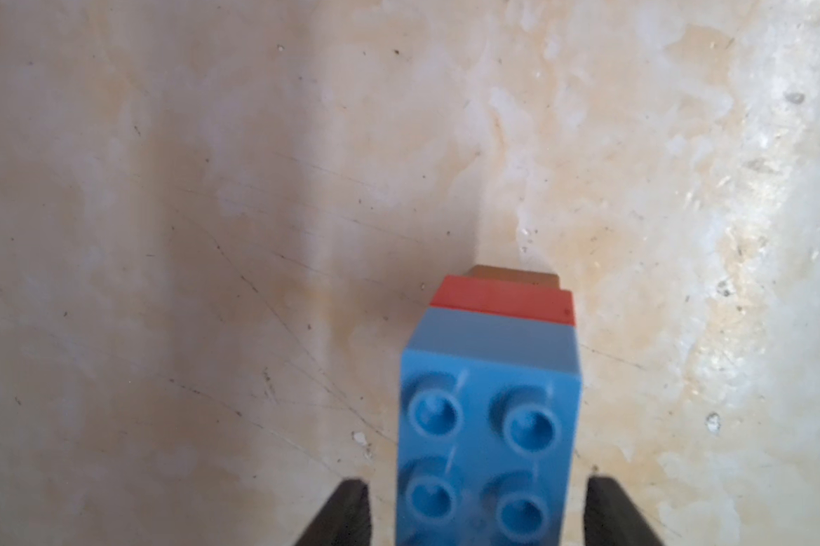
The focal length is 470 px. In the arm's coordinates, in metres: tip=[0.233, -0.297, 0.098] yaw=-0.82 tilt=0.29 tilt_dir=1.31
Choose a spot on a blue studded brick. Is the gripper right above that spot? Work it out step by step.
Blue studded brick: at (485, 439)
Going straight down, the gripper lands at: (474, 505)
Gap right in the image ≈ 0.004 m
Gap up in the image ≈ 0.021 m
Image right, in the arm's axes = (cos(yaw), sin(yaw)) = (cos(-0.82), sin(-0.82)) = (0.682, -0.731)
Image up, in the arm's axes = (-sin(yaw), cos(yaw)) = (0.731, 0.682)
Move = gap right · image right + gap up · image up = 0.004 · (0.682, -0.731) + 0.021 · (0.731, 0.682) = (0.018, 0.011) m
New position = tip + move = (0.233, -0.297) + (0.018, 0.011) = (0.251, -0.286) m
Length of the move = √(0.018² + 0.011²) = 0.021 m
Lined up (within 0.02 m)? 0.021 ≥ 0.02, so no
